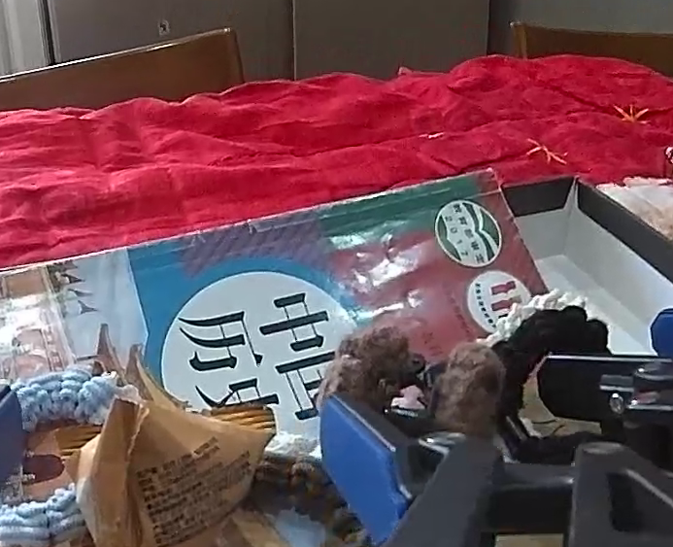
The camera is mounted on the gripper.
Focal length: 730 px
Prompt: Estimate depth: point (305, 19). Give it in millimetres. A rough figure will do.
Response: 1319 mm

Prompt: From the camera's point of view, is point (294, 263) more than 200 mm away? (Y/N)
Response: Y

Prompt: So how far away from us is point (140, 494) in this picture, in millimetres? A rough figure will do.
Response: 148 mm

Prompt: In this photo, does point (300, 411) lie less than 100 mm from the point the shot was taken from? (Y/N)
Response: N

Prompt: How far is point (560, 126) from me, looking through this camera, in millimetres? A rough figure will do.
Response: 472 mm

